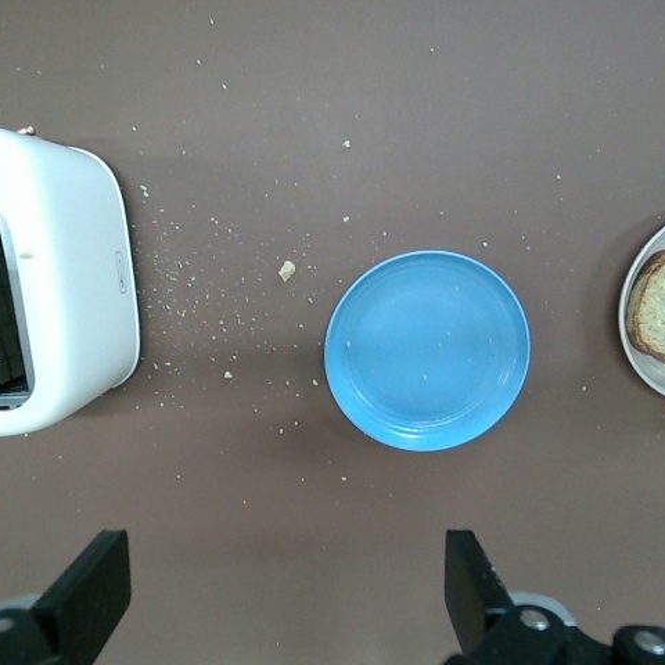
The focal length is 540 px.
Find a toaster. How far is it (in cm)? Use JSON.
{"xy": [24, 211], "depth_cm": 35.9}
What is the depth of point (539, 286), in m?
0.53
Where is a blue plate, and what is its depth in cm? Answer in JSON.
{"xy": [427, 340], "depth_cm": 53.0}
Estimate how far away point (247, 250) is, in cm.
52.1
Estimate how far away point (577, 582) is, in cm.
58.8
